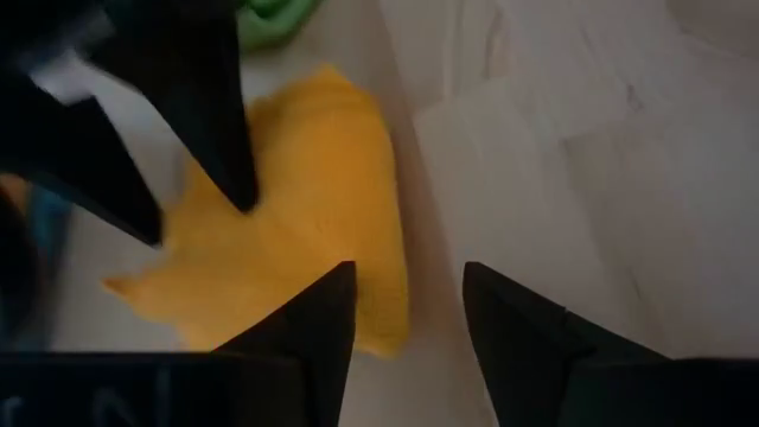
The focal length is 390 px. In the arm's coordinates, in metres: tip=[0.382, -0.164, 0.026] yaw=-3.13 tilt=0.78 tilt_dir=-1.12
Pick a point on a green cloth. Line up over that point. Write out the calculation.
Green cloth: pixel (267, 33)
Spot straight below the gripper: (444, 297)
Offset right in the image ≈ -0.079 m
Offset up in the image ≈ 0.133 m
Image right, in the arm's axes = (cos(yaw), sin(yaw)) = (cos(-3.13), sin(-3.13)) = (-1.000, -0.012)
Image up, in the arm's axes = (-sin(yaw), cos(yaw)) = (0.012, -1.000)
Move = offset right × image right + offset up × image up = -0.079 × (-1.000, -0.012) + 0.133 × (0.012, -1.000) = (0.081, -0.132) m
Target = tip + move = (0.382, -0.164) + (0.081, -0.132) = (0.463, -0.296) m
Length of the move = √(0.081² + (-0.132)²) = 0.155 m
Lined up to begin with (within 0.02 m)? 0.155 ≥ 0.02, so no
